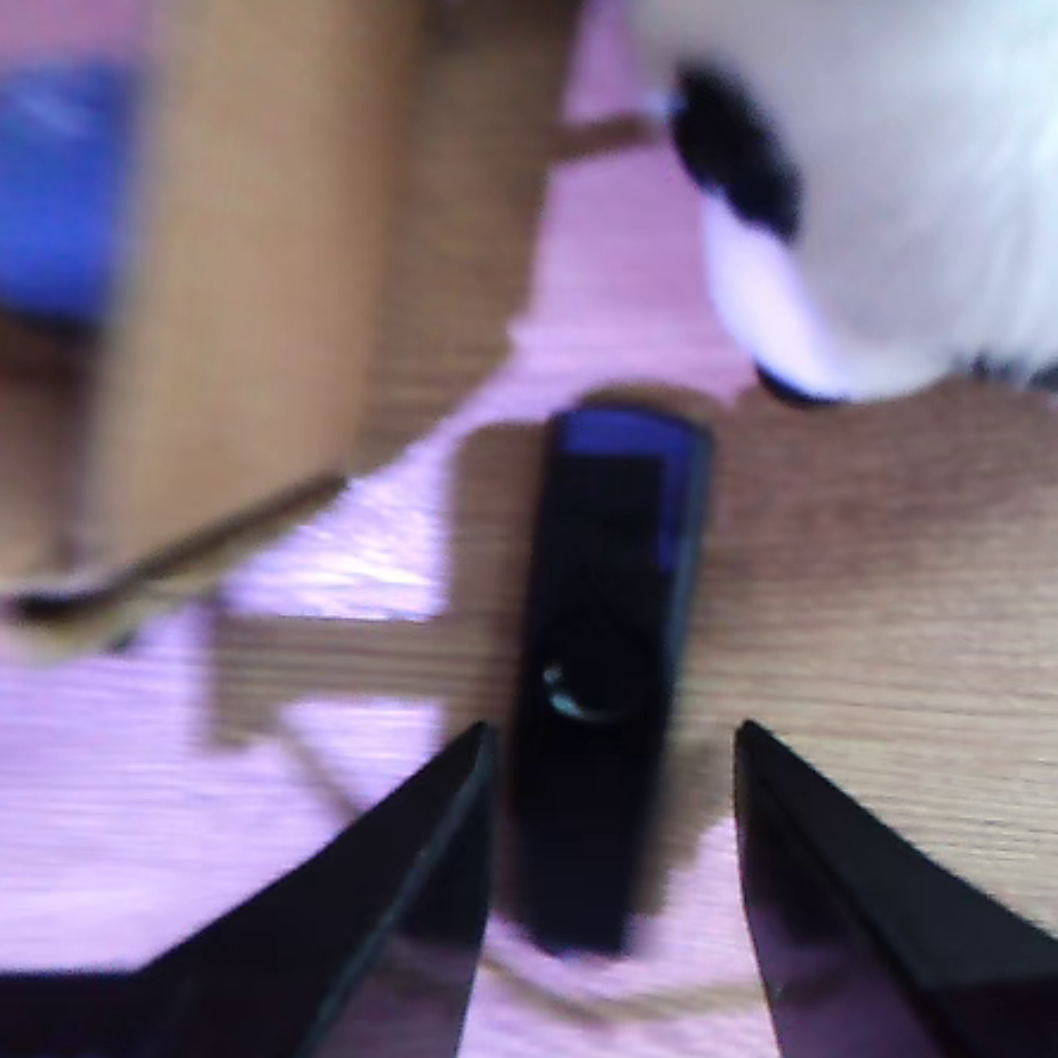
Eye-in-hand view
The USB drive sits 13.1 cm from the camera.
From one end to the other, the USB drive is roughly 7.2 cm.
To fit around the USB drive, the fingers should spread 1.9 cm.
